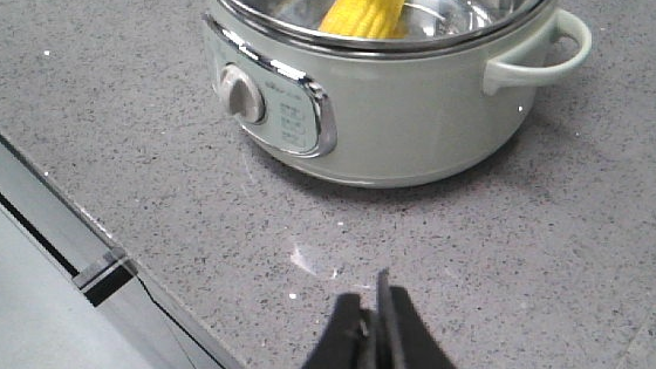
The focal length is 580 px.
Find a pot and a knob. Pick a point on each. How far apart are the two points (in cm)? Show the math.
Pot: pixel (407, 109), depth ≈ 34.0 cm
Knob: pixel (240, 96), depth ≈ 36.2 cm
Difference across the image ≈ 10.3 cm
Depth difference = 36.2 − 34.0 = 2.2 cm
Straight-line distance = √(difference across the image² + depth difference²) = √(10.3² + 2.2²) = 10.5 cm
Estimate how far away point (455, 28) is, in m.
0.463
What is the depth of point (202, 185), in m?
0.427
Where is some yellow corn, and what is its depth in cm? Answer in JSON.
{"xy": [364, 9], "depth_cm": 40.9}
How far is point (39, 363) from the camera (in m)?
1.064
